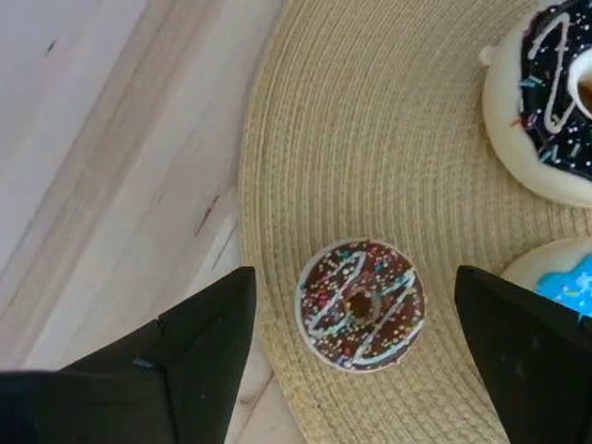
Q: Find a small chocolate donut. Give the pixel, then the depth in mm.
A: <359, 306>, 139 mm
